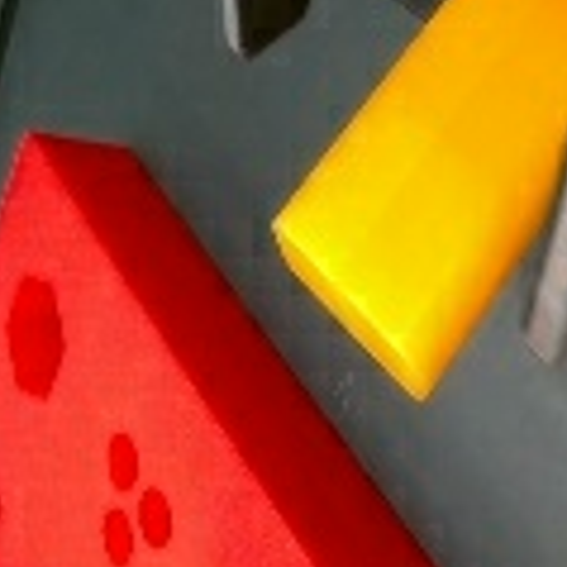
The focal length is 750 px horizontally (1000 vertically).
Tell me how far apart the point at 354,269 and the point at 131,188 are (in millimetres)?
184

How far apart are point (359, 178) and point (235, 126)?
0.506 feet

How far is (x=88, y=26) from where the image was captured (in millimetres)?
345

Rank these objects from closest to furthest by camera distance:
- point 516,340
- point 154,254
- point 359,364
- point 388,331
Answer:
point 388,331 → point 516,340 → point 359,364 → point 154,254

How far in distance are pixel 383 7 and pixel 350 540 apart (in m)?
0.133

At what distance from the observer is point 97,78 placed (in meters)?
0.341

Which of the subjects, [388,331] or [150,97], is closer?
[388,331]

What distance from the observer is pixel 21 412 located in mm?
295

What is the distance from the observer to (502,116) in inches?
5.60

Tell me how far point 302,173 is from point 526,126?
0.456 feet

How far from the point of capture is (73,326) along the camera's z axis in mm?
274

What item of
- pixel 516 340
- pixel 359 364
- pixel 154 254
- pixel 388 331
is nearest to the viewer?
pixel 388 331

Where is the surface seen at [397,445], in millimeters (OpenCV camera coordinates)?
(39, 41, 250)

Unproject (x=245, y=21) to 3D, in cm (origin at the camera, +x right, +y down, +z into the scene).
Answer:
(-0.7, -4.0, 15.4)

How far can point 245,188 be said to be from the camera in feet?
0.952

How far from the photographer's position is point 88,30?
1.134ft

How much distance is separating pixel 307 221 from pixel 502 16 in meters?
0.052

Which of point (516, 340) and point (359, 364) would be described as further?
point (359, 364)

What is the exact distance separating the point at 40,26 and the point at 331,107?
0.171 metres

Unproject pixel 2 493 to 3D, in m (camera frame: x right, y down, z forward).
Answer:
(-0.110, 0.062, 0.303)

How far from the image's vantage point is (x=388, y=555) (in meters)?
0.233

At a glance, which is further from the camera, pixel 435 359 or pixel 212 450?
pixel 212 450

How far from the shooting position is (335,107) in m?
0.264
